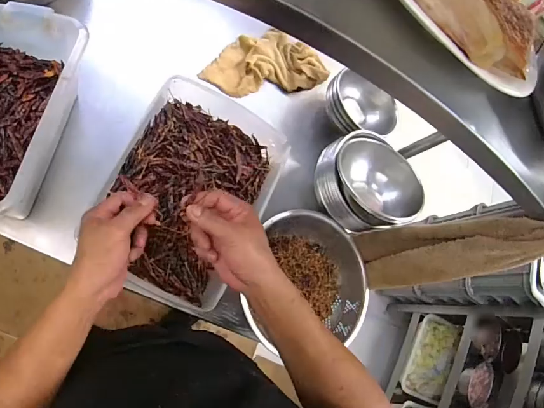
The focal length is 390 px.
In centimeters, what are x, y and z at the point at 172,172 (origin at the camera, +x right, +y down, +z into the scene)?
(-17.0, -5.5, 65.5)

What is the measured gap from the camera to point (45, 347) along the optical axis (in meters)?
0.34

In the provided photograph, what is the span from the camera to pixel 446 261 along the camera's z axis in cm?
52.3

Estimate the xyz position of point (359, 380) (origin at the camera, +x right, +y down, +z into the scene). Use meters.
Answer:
(0.119, 0.207, 0.440)

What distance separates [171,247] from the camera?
2.086 feet

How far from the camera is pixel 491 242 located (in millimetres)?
455

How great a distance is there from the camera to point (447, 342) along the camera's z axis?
1.56 meters

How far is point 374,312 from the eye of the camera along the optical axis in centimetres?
189.4

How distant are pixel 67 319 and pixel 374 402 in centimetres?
38.5

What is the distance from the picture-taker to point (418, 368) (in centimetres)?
152.4

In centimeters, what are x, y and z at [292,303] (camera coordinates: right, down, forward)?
(2.8, 11.9, 46.6)

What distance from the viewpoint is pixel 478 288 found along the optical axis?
50.84 inches

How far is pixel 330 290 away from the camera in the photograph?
0.72 metres

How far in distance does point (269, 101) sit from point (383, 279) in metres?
0.42
